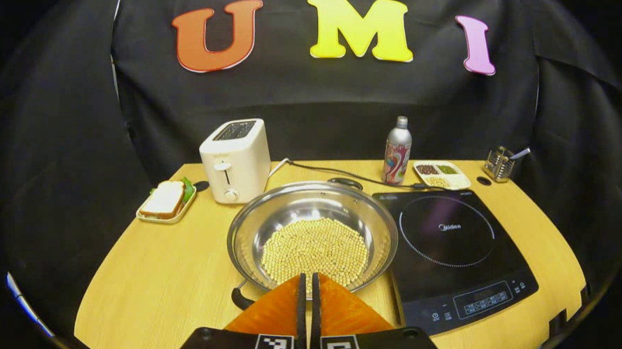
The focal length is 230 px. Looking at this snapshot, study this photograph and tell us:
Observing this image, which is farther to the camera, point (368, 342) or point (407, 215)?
point (407, 215)

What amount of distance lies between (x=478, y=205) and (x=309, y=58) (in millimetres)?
647

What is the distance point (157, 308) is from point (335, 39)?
2.859 ft

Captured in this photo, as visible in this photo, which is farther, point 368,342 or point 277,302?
point 277,302

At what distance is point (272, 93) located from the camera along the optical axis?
666 mm

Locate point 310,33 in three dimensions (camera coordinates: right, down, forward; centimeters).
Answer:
(-0.4, -50.1, 57.3)

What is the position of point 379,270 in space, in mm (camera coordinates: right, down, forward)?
(90, 142, 258)

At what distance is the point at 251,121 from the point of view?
580 millimetres

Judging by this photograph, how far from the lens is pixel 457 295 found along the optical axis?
0.673 feet

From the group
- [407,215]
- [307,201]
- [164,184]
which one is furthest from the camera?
[164,184]

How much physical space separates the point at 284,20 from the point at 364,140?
540 mm

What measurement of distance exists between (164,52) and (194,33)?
0.12 meters

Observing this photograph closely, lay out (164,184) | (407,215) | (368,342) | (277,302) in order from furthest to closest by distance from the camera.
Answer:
1. (164,184)
2. (407,215)
3. (277,302)
4. (368,342)

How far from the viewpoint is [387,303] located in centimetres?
25.3

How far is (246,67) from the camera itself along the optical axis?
61.3cm

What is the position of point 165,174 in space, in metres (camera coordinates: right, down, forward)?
(-0.568, -0.005, 0.744)

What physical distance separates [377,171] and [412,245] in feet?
1.07

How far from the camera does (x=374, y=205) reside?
36.7cm

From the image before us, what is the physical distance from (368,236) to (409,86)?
23.41 inches

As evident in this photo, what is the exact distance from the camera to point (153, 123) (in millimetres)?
647

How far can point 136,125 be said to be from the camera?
0.63 m

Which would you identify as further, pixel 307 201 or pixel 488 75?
pixel 488 75

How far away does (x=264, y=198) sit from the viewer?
15.76 inches
